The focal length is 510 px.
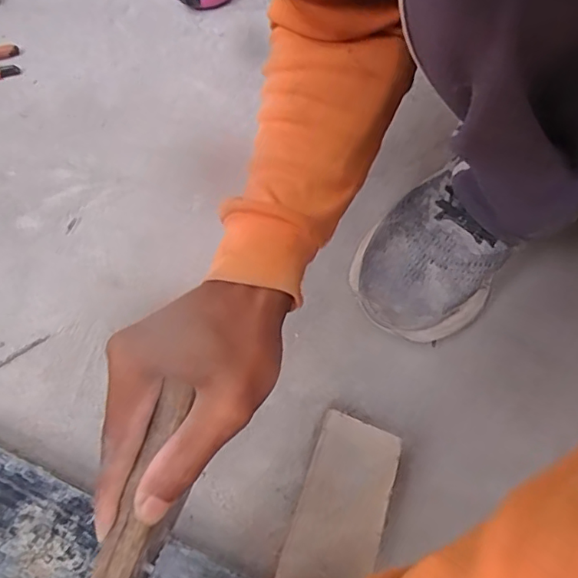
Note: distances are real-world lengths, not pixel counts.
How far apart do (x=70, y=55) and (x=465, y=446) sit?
1.964 feet

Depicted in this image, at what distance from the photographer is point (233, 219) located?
29.7 cm

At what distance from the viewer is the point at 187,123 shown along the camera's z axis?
0.548 metres

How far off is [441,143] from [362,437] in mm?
334

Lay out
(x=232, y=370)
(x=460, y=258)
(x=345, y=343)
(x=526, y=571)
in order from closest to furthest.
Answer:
(x=526, y=571) → (x=232, y=370) → (x=460, y=258) → (x=345, y=343)

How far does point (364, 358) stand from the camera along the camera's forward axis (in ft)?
1.521

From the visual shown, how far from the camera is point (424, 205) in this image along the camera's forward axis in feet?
1.493

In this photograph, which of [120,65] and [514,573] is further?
[120,65]

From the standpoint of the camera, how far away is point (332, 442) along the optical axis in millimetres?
395

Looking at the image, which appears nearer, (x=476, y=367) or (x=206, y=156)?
(x=476, y=367)

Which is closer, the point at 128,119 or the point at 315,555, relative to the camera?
the point at 315,555

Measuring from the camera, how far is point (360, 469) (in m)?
0.389

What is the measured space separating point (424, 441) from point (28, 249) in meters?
0.400

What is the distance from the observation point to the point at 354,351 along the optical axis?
1.557 ft

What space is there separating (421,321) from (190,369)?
0.781 ft

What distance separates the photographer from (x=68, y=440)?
1.402 feet

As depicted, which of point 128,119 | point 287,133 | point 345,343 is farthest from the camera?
point 128,119

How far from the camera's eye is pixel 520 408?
17.28 inches

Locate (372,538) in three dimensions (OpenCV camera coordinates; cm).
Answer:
(5.6, 16.6, 37.0)

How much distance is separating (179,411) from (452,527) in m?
0.254

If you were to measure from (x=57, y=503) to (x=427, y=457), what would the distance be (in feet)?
0.904

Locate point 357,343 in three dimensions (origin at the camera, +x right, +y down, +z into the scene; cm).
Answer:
(6.2, 4.8, 47.9)

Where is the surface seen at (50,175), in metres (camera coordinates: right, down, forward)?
(-0.249, -0.119, 0.518)
